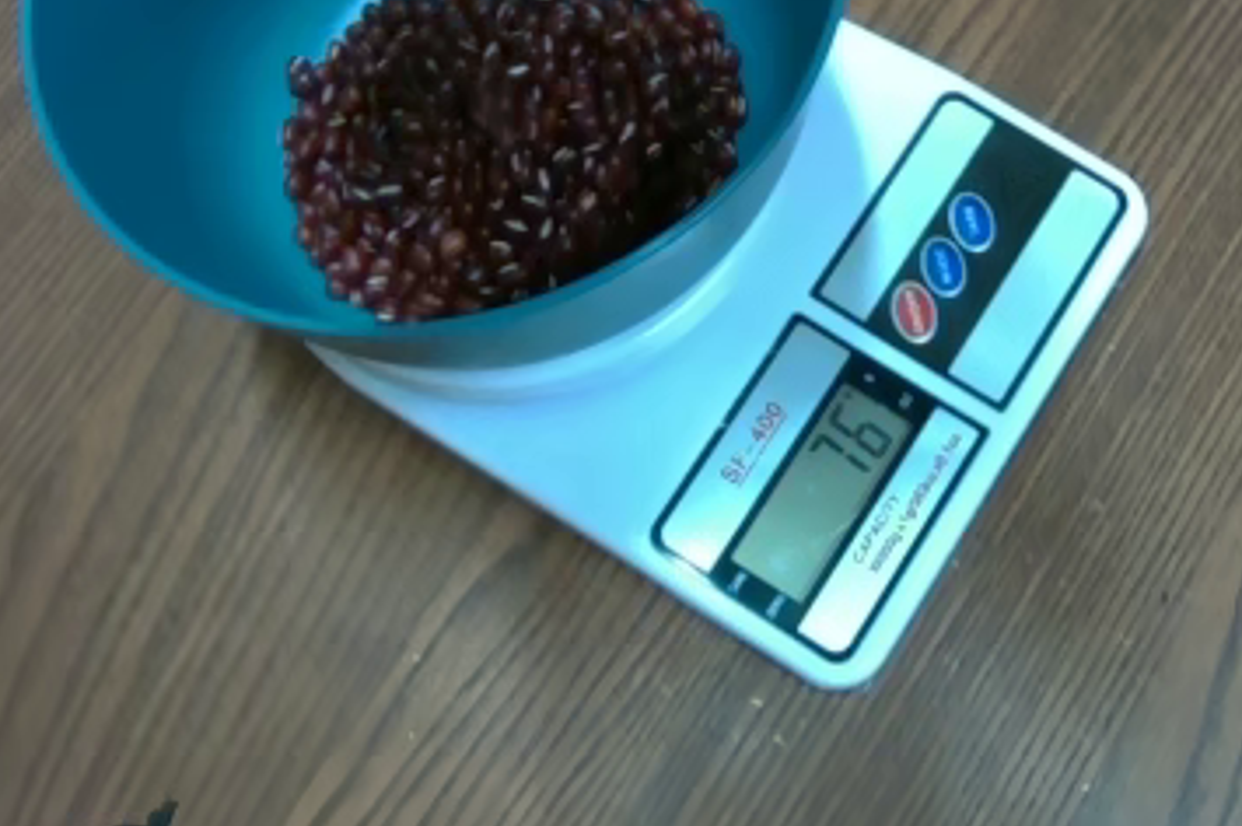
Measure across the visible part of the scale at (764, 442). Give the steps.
Actual span ≈ 15.1 cm
Edge pixels: (583, 533), (892, 46)
Apparent span = √((892 - 583)² + (533 - 46)²) = 577 px
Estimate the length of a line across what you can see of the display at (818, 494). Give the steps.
Actual span ≈ 5.1 cm
Edge pixels: (765, 579), (878, 402)
Apparent span = √((878 - 765)² + (579 - 402)²) = 210 px
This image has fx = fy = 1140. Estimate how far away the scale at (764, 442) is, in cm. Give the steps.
Distance = focal length × actual span / apparent span = 1140 × 15.1 / 577 = 29.8 cm
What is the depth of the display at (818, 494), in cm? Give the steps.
Distance = focal length × actual span / apparent span = 1140 × 5.1 / 210 = 27.7 cm
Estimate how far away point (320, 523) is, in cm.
30.2
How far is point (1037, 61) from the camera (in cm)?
31.9
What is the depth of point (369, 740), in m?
0.28
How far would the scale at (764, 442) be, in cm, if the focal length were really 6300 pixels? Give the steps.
Distance = focal length × actual span / apparent span = 6300 × 15.1 / 577 = 164.9 cm
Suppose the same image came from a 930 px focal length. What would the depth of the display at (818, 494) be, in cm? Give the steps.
Distance = focal length × actual span / apparent span = 930 × 5.1 / 210 = 22.6 cm
